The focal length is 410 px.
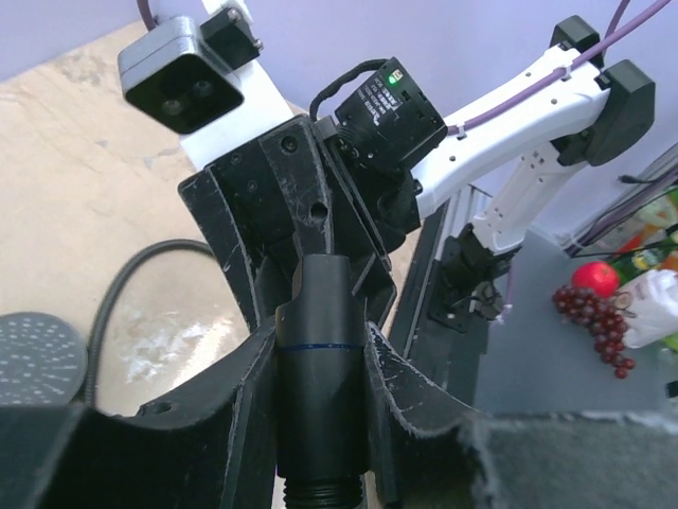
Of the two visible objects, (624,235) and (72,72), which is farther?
(624,235)

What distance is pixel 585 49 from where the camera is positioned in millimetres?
339

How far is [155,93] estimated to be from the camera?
174 mm

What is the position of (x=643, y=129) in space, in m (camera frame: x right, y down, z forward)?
(0.277, -0.119, 0.380)

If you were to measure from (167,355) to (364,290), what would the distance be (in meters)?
0.372

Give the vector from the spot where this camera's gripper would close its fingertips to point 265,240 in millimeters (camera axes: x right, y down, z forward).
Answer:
(-31, -33, 53)

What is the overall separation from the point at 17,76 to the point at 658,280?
44.61 inches

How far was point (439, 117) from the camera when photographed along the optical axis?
0.252m

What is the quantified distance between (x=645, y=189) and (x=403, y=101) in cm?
74.6

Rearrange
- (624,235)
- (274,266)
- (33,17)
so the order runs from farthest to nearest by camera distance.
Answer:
(624,235) > (33,17) > (274,266)

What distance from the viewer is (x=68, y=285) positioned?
493 mm

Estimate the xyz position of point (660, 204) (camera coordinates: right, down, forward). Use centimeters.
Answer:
(65.5, -11.2, 85.0)

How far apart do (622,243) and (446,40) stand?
57.2 cm

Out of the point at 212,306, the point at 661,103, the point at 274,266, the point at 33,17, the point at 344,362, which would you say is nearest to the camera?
the point at 344,362

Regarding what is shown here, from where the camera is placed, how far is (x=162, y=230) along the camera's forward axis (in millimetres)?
581

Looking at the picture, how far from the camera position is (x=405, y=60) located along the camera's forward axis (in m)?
0.782

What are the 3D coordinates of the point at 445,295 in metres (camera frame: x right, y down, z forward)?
(0.168, 0.063, 0.695)

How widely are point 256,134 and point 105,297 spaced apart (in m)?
0.406

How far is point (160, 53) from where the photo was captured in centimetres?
16.4

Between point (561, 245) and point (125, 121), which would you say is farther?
point (561, 245)

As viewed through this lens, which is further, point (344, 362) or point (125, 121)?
point (125, 121)

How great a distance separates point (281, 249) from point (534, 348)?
0.637m

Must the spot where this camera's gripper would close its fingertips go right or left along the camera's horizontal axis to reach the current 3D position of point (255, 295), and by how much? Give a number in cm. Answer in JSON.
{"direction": "left", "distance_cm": 3.2}

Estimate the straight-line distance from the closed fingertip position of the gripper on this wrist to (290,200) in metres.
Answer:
0.057

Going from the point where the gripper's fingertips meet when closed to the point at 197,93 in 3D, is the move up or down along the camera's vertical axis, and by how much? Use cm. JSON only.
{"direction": "up", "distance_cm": 9.6}

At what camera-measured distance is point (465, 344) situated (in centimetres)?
65.6

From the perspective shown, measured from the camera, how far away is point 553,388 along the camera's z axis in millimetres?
669
